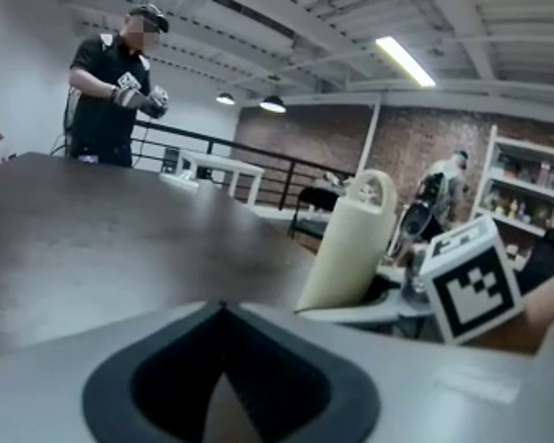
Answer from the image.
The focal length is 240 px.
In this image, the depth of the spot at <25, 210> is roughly 27 cm.
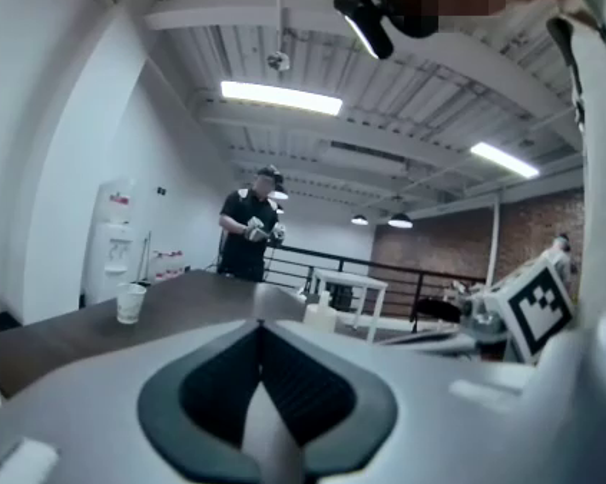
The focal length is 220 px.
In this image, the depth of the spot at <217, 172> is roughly 386 cm.
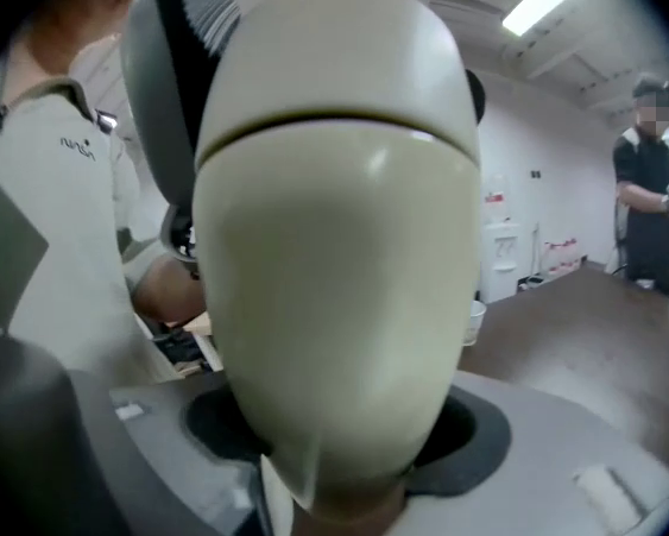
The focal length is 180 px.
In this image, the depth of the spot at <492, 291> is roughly 126 cm.
